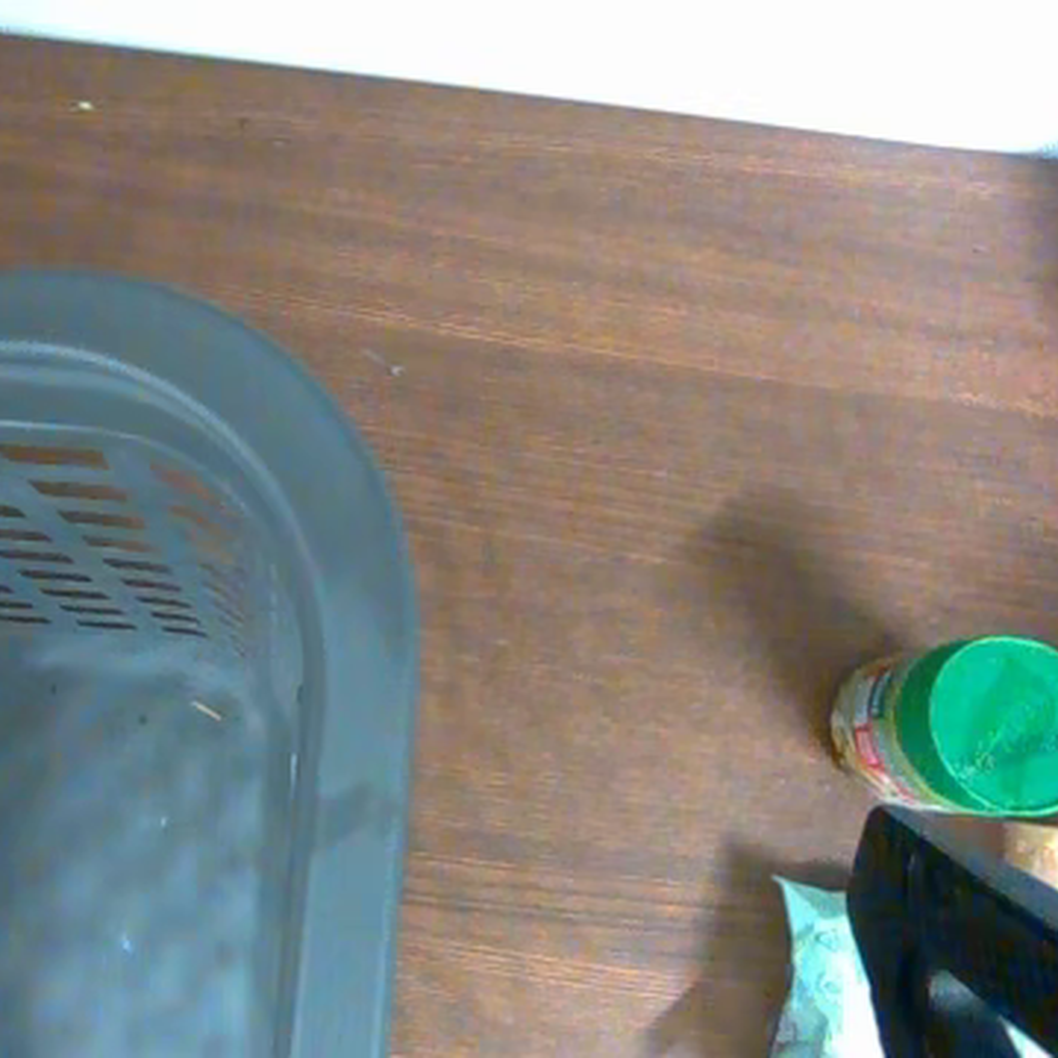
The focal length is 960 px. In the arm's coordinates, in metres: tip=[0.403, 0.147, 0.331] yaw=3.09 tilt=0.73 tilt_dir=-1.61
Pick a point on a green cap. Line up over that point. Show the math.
Green cap: at (994, 706)
Going straight down, the gripper lands at: (383, 842)
Error right in the image ≈ 0.227 m
Error up in the image ≈ 0.042 m
Image right, in the arm's axes = (cos(yaw), sin(yaw)) = (cos(3.09), sin(3.09)) = (-0.999, 0.052)
Image up, in the arm's axes = (-sin(yaw), cos(yaw)) = (-0.052, -0.999)
Move = error right × image right + error up × image up = 0.227 × (-0.999, 0.052) + 0.042 × (-0.052, -0.999) = (-0.229, -0.030) m
New position = tip + move = (0.403, 0.147) + (-0.229, -0.030) = (0.174, 0.117) m
Distance to move = √((-0.229)² + (-0.030)²) = 0.231 m
Lined up before the move (within 0.02 m)? 0.231 ≥ 0.02, so no
